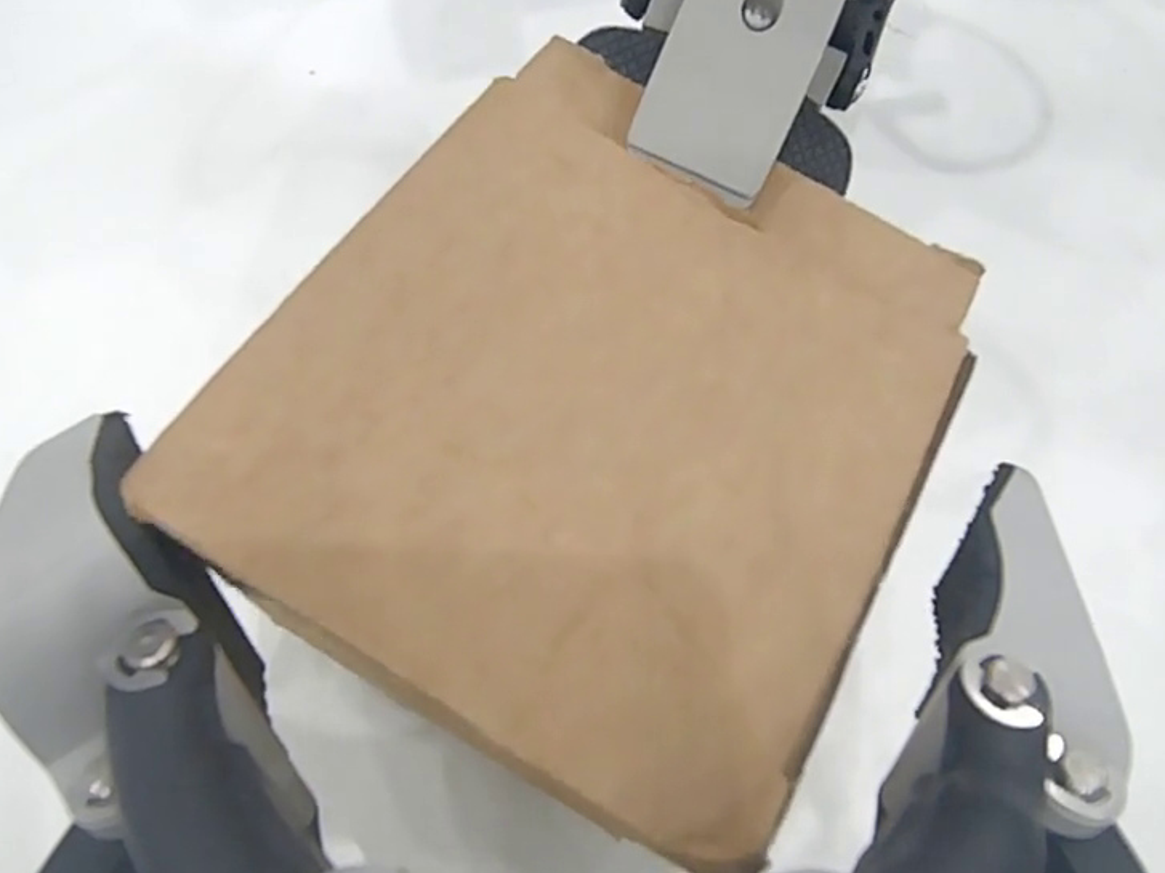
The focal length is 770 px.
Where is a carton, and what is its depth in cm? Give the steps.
Pixel: (577, 476)
Endpoints: (303, 281), (873, 590)
Span in pixels = √((873 − 303)² + (590 − 281)²) = 648 px
Real span ≈ 8.6 cm
Depth = focal length × real span / span in pixels = 770 × 8.6 / 648 = 10.2 cm
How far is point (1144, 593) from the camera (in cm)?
18.8
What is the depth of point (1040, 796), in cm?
7.3
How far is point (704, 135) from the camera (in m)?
0.117
